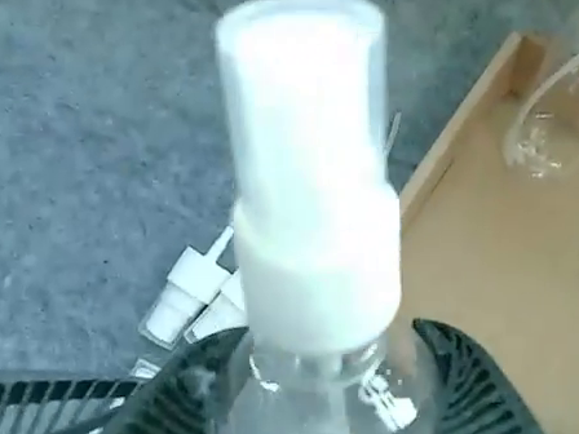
Question: Which lies at the greater depth: point (51, 310) or point (26, 392)? Reply in plain English.
Answer: Seen from the camera, of point (51, 310) and point (26, 392) the further one is point (51, 310).

Question: the depth at point (119, 69)? Use centimeters. Reply in plain English.
Answer: Point (119, 69) sits 30.5 centimeters from the camera.

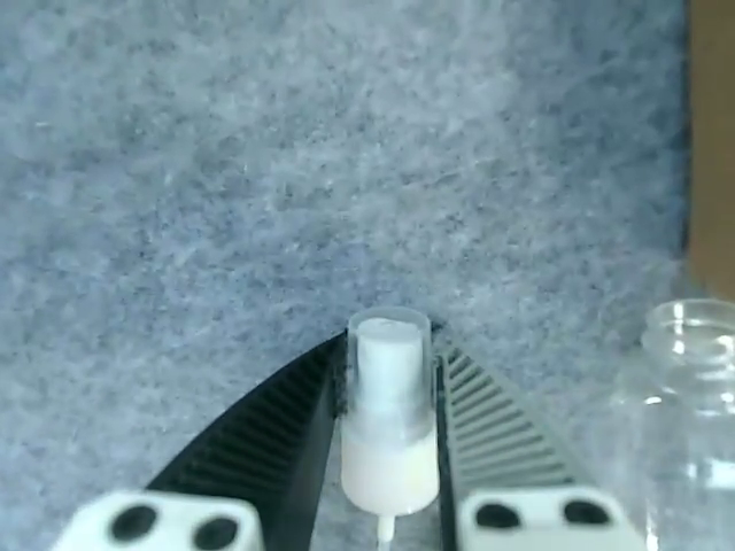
Question: the depth at point (379, 186)? Use centimeters. Reply in plain English.
Answer: Point (379, 186) sits 10.4 centimeters from the camera.

